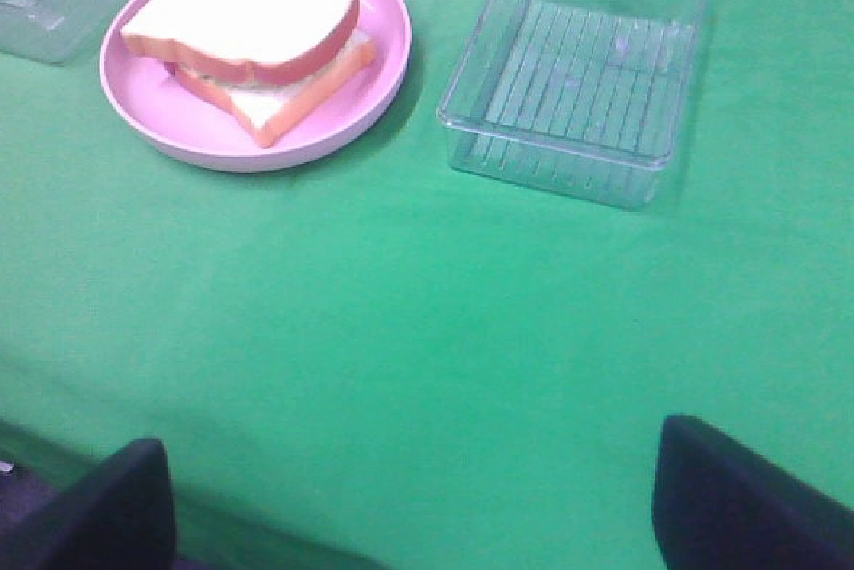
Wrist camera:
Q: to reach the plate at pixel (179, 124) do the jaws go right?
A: No
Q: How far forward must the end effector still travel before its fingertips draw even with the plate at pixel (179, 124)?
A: The fingertips would draw even with the plate at pixel (179, 124) after a forward move of 394 mm.
